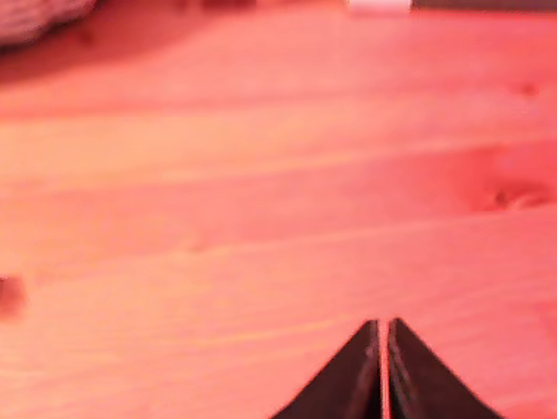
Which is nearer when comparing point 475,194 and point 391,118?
point 475,194

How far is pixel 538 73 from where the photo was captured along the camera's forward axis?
0.39 meters

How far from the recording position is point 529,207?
1.016 feet

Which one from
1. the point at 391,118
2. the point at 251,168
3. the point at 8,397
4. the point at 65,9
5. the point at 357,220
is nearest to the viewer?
the point at 8,397

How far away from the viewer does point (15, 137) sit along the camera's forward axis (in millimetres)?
329

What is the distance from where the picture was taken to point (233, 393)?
0.797 feet

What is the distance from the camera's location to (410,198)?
1.022 feet

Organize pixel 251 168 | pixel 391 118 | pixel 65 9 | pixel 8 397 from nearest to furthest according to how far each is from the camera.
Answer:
1. pixel 8 397
2. pixel 251 168
3. pixel 391 118
4. pixel 65 9

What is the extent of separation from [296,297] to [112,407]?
0.257 ft

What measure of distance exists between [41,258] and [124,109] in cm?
9.7

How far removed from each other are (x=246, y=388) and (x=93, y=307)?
6.8 cm

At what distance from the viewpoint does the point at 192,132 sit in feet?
1.11

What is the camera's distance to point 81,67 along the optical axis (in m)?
0.37

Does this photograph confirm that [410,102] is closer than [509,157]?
No

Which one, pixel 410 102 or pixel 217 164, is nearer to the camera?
pixel 217 164

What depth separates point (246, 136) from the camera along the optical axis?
33.6cm

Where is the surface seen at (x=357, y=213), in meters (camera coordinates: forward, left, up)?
(0.304, -0.036, -0.002)

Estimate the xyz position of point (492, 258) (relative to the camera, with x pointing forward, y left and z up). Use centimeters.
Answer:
(28.8, -9.5, -2.2)

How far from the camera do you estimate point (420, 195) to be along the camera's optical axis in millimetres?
313

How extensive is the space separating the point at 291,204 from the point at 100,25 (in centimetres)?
17.4

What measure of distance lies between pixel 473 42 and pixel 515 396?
24.1 cm

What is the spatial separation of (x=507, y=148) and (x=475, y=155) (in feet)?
0.07

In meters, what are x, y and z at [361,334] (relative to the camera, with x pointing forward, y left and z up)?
(0.121, -0.015, -0.023)
